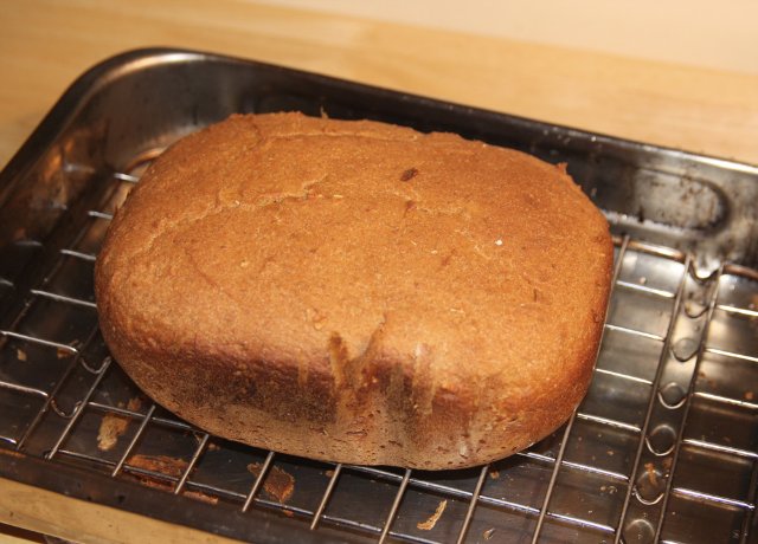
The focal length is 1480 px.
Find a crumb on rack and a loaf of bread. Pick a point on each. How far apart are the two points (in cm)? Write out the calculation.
Crumb on rack: pixel (115, 426), depth ~ 54.9 cm
Loaf of bread: pixel (358, 291), depth ~ 50.3 cm
Difference in the image plane ~ 10.4 cm
Depth difference = 54.9 - 50.3 = 4.6 cm
Distance = sqrt(difference in the image plane**2 + depth difference**2) = sqrt(10.4**2 + 4.6**2) = 11.4 cm
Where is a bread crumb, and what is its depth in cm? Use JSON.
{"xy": [275, 481], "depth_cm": 53.2}
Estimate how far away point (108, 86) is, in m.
0.616
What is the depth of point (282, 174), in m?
0.539
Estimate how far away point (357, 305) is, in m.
0.500
